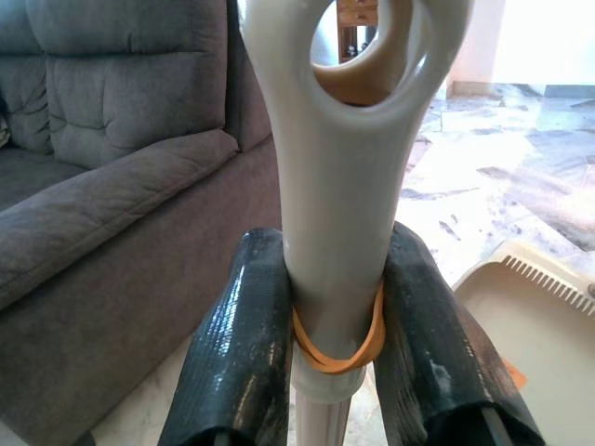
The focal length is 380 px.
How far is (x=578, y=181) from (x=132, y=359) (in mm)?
1649

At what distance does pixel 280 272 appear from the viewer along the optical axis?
7.1cm

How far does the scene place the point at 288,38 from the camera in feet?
0.224

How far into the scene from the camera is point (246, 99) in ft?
3.068

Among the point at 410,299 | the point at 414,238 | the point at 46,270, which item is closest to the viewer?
the point at 410,299

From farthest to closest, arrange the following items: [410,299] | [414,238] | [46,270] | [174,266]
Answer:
[174,266] > [46,270] > [414,238] > [410,299]

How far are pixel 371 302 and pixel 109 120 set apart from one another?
1.053 metres

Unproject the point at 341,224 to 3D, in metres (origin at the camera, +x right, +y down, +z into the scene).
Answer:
(0.007, 0.000, 0.064)

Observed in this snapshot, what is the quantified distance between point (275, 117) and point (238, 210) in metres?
0.911

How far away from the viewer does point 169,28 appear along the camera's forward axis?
31.98 inches

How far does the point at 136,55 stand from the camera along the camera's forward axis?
0.877 m

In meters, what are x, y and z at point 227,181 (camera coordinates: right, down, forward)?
(-0.175, -0.097, 0.912)

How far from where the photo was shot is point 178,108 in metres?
0.858

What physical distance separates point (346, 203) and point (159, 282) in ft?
2.743

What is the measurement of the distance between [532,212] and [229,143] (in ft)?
3.614

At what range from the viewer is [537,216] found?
4.351 feet

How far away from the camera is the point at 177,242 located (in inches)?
32.99

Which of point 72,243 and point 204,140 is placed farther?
point 204,140

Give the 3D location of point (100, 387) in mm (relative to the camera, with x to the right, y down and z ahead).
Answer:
(-413, 344, 787)

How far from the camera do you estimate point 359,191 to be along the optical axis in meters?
0.061

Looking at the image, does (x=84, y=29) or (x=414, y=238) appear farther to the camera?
(x=84, y=29)

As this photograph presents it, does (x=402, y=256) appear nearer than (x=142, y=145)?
Yes
